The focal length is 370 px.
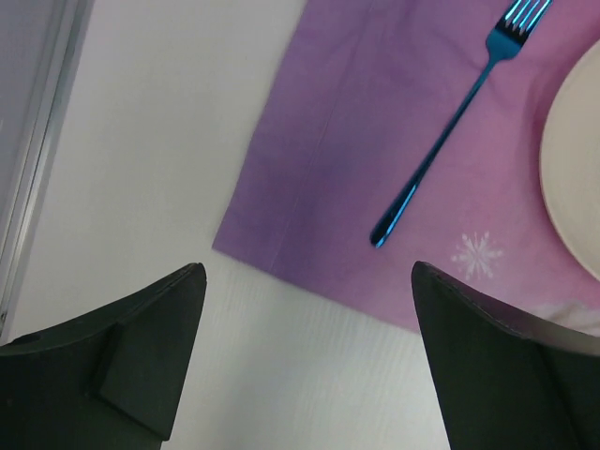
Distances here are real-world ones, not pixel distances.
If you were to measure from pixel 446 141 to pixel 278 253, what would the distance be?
0.478ft

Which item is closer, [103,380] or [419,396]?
[103,380]

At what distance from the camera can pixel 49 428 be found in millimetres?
66

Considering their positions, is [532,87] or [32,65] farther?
[32,65]

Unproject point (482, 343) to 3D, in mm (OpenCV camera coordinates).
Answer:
(44, 29, 89)

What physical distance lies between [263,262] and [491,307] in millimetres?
197

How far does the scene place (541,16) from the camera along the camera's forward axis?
24.8 cm

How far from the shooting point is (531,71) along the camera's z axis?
0.250m

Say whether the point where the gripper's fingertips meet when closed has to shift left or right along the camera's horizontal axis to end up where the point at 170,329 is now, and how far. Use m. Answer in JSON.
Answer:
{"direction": "left", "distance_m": 0.043}

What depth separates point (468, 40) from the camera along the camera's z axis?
0.255m

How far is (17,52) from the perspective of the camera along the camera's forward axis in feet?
0.993

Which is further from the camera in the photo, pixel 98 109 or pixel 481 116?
pixel 98 109

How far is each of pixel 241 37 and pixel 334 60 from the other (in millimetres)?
74

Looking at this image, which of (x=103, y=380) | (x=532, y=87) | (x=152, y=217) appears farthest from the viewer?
(x=152, y=217)

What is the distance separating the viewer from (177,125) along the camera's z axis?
0.932ft

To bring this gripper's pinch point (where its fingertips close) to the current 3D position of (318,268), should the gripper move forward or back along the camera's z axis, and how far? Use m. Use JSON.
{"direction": "forward", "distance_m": 0.121}

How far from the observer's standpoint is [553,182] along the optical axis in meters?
0.247

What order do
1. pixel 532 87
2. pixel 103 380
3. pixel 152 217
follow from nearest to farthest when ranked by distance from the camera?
pixel 103 380 → pixel 532 87 → pixel 152 217

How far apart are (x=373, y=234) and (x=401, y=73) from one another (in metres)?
0.117

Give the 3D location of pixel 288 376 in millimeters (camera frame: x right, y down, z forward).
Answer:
(-13, 114, 276)

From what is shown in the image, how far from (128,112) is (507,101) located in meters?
0.284

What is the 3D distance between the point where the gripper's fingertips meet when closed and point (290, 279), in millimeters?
126

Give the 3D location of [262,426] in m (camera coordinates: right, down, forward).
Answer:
(-0.033, 0.154, 0.279)

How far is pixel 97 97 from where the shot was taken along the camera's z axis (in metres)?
0.293

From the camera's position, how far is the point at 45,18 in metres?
0.300

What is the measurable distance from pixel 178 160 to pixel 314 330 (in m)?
0.167

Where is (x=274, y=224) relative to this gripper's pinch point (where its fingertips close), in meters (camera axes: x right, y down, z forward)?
(-0.024, -0.020, 0.125)
